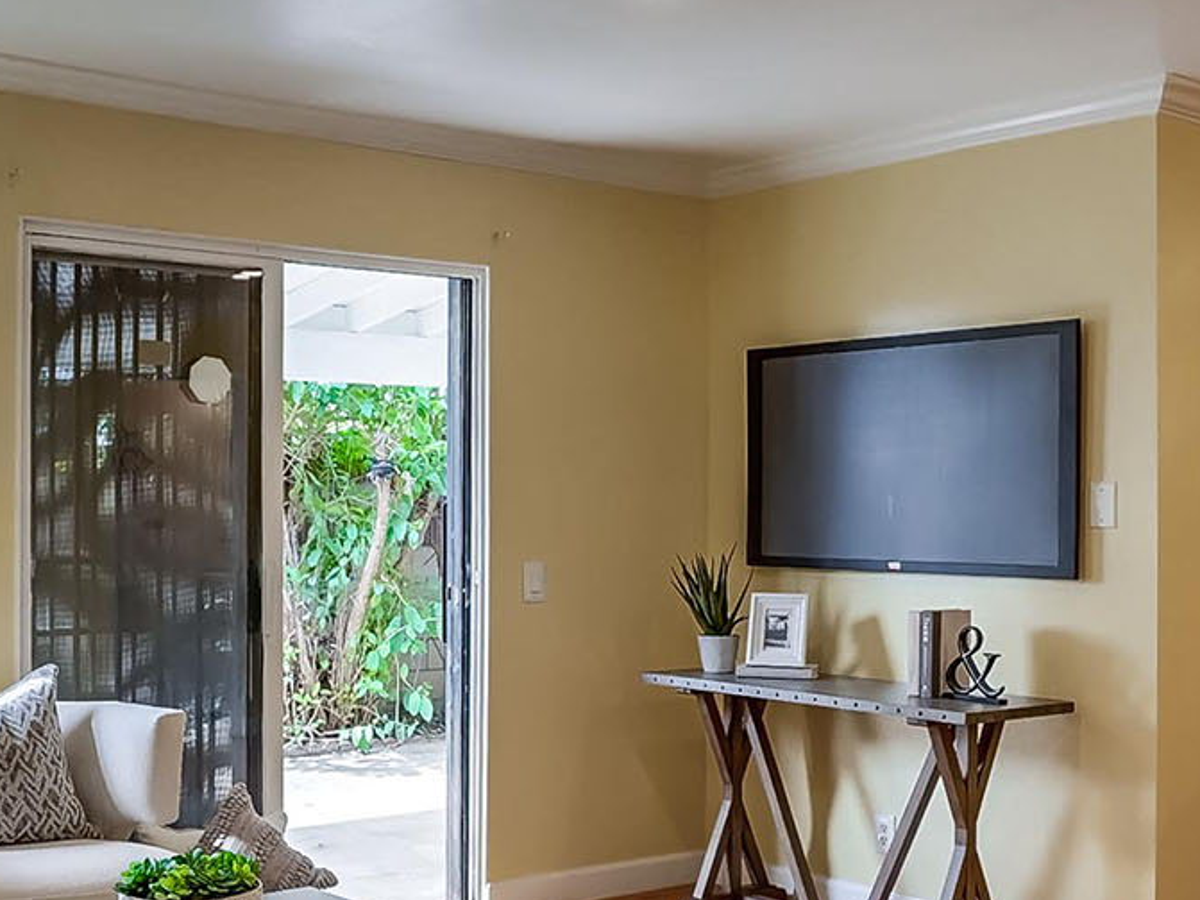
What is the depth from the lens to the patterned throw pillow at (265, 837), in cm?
396.3
